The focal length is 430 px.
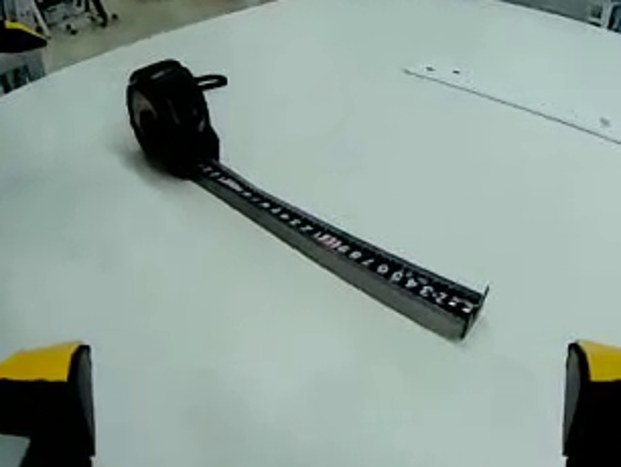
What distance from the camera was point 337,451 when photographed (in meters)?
0.183

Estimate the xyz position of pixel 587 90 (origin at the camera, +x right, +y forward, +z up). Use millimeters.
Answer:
(374, 468, 177)

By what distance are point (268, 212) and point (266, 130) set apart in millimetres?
134

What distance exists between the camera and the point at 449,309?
22.1 centimetres

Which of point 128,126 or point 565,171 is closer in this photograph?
point 565,171

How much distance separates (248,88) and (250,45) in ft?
0.528

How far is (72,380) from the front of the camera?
0.085 meters

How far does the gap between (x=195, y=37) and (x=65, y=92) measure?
0.249 meters

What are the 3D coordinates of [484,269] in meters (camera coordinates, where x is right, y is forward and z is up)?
(0.111, 0.263, -0.026)

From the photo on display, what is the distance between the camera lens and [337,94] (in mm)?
457

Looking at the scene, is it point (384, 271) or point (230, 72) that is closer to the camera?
point (384, 271)

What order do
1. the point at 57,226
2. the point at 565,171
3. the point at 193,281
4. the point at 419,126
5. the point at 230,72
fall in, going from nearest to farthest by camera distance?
the point at 193,281
the point at 57,226
the point at 565,171
the point at 419,126
the point at 230,72

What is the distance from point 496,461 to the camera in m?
0.170

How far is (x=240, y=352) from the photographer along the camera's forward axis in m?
0.226

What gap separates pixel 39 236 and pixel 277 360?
0.698 feet

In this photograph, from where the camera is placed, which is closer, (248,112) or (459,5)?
(248,112)

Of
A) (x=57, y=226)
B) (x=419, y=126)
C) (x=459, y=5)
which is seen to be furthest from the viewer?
(x=459, y=5)

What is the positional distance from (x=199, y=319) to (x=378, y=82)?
1.185 feet

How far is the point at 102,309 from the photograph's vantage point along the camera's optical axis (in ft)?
0.801

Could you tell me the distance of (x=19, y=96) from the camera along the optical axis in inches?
19.83

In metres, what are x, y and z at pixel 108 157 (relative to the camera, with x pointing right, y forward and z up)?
(-0.193, 0.373, 0.065)

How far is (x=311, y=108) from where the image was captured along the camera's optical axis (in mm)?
431

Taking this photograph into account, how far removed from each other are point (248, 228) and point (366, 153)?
132 mm
